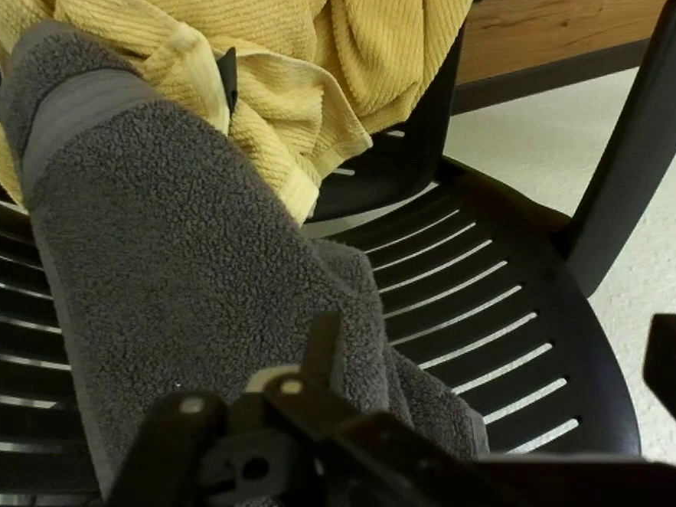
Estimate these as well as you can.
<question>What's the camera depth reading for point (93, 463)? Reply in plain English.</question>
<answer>As far as I can tell, point (93, 463) is 30 cm from the camera.</answer>
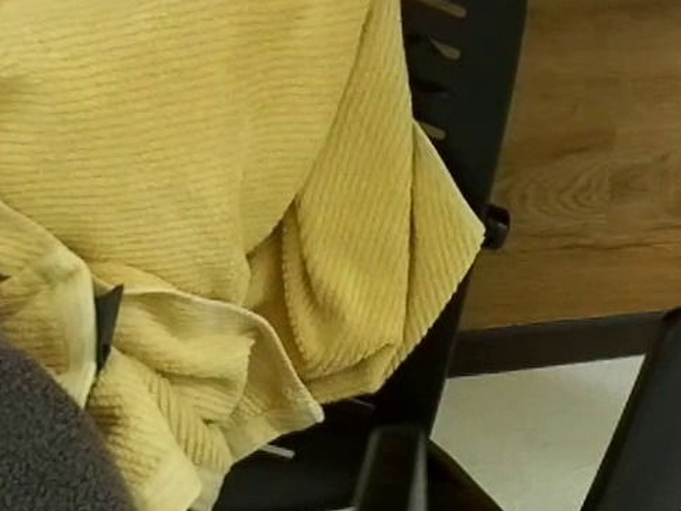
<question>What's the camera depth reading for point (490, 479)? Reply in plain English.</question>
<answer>As far as I can tell, point (490, 479) is 95 cm from the camera.</answer>
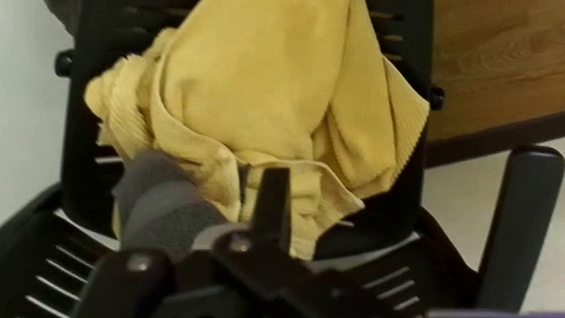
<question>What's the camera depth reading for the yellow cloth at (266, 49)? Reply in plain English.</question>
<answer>As far as I can tell, the yellow cloth at (266, 49) is 63 cm from the camera.</answer>
